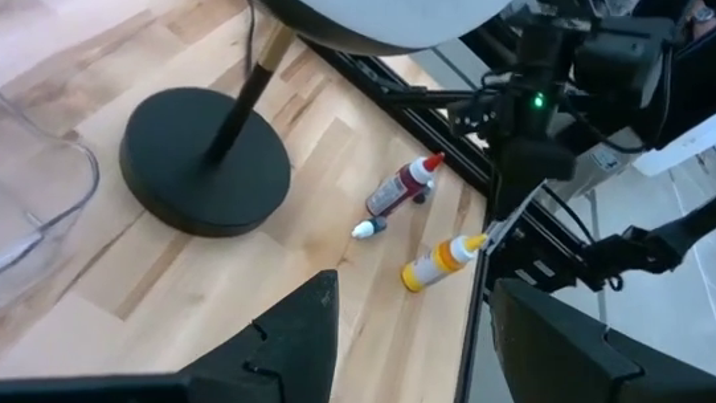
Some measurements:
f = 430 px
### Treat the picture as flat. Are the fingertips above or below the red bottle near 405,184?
The fingertips appear below the red bottle near 405,184 in the picture.

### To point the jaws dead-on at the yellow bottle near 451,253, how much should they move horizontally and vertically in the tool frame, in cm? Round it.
Shift 6cm right and 14cm down.

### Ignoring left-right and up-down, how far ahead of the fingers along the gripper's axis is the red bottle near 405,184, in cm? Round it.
36cm from the fingertips.

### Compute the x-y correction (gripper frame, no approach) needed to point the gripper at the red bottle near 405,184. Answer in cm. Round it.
It's 2cm right and 7cm down.

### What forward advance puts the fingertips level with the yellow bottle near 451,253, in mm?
The yellow bottle near 451,253: 314mm.

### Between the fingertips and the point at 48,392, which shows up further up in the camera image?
The fingertips are further up in the camera image.

